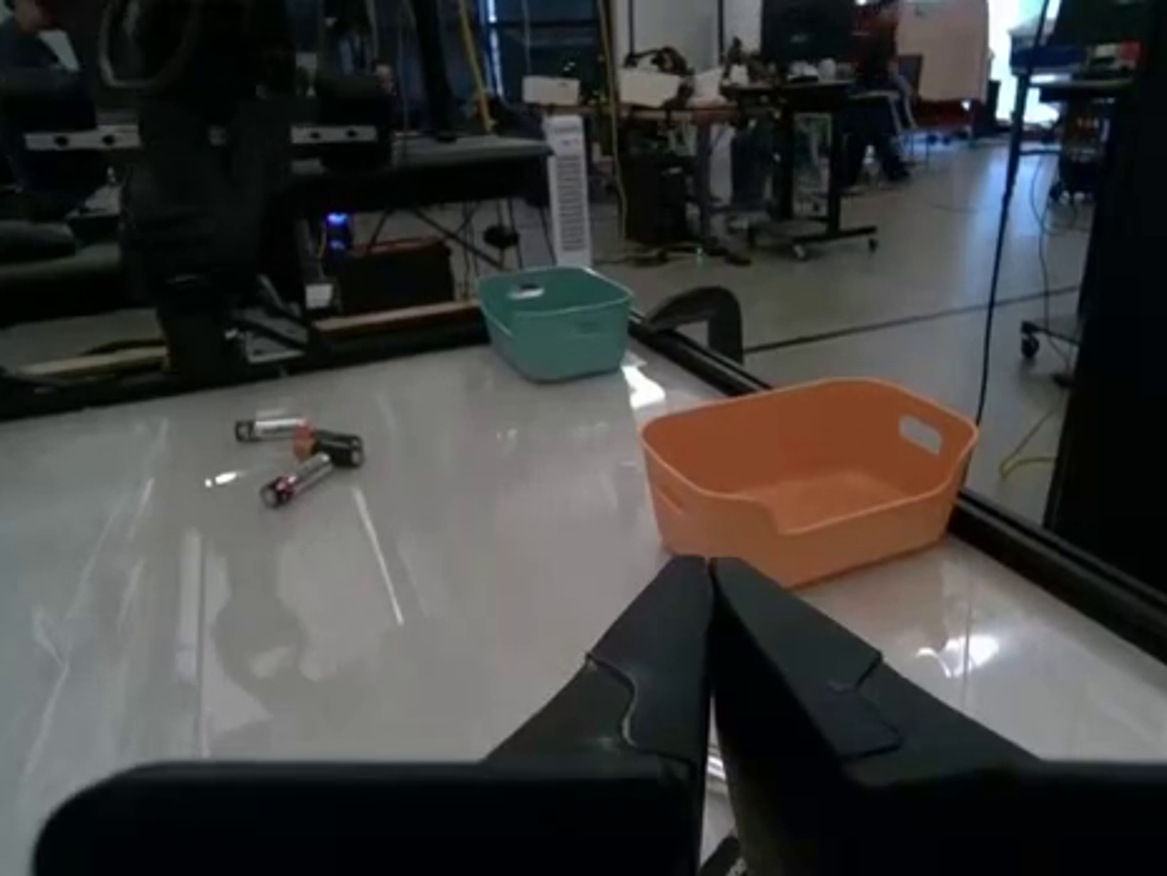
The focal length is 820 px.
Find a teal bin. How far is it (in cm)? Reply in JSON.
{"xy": [558, 332], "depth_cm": 63.2}
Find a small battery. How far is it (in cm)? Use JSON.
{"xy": [302, 480], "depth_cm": 50.2}
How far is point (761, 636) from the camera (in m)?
0.08
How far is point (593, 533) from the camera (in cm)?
43.5
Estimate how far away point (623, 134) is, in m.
4.71
